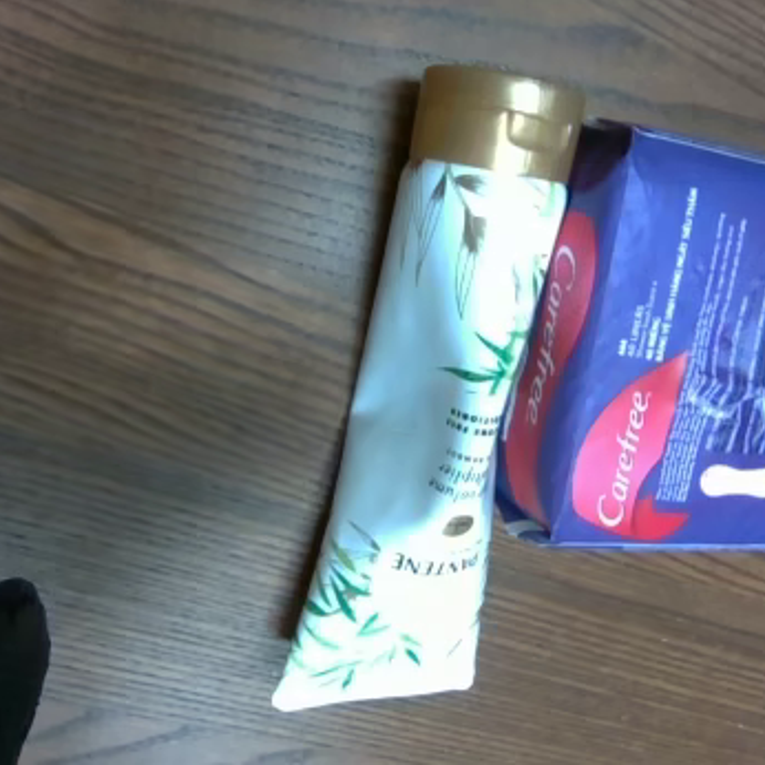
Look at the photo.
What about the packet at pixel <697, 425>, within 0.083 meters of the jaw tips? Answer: No.
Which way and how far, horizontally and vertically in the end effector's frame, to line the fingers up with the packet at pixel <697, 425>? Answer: Right by 0.084 meters and down by 0.035 meters.
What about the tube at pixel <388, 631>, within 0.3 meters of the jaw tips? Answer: Yes.
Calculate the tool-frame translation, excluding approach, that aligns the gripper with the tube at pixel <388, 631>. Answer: Left by 0.007 meters and down by 0.105 meters.
